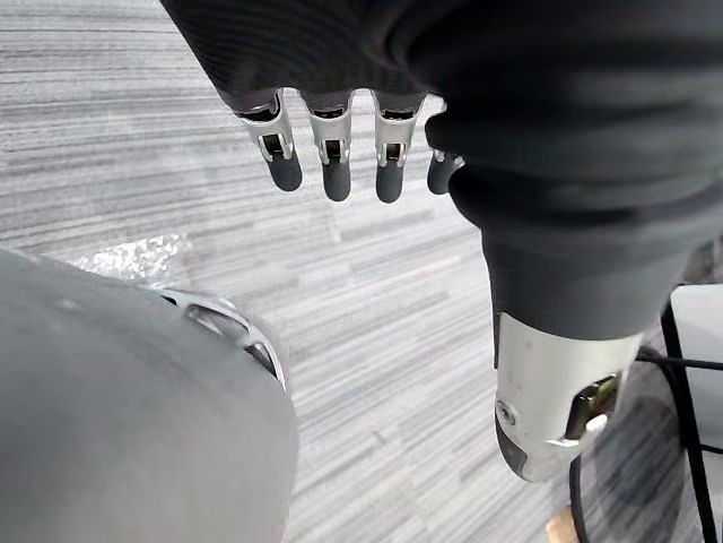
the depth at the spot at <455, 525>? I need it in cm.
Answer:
77.1 centimetres
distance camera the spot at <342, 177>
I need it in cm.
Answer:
18.3 centimetres
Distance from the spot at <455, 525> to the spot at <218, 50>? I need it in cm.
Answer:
94.1 centimetres
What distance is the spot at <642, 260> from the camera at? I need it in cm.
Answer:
6.1 centimetres
